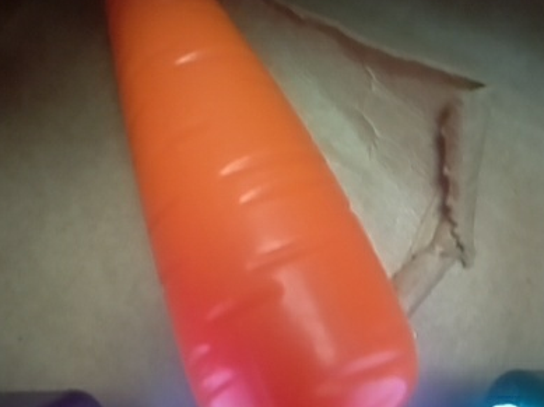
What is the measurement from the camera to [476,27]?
0.373ft

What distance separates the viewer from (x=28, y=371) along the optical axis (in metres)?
0.094

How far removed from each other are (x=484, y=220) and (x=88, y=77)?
97 millimetres

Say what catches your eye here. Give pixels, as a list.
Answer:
- close carrot [255, 251]

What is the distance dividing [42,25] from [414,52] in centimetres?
9.0

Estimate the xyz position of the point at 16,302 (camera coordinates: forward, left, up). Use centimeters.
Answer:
(9.8, 5.6, -2.1)

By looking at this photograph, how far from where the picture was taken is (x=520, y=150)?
105mm

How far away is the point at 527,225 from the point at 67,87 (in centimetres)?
11.0

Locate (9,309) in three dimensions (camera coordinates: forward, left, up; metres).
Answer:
(0.098, 0.058, -0.023)

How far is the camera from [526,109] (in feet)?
0.355

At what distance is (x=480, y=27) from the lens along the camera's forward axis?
11.4 centimetres

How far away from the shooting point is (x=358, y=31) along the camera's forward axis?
0.114 meters

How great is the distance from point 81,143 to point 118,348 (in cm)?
4.8

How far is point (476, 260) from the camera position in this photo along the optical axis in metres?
0.099

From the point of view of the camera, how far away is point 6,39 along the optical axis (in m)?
0.114
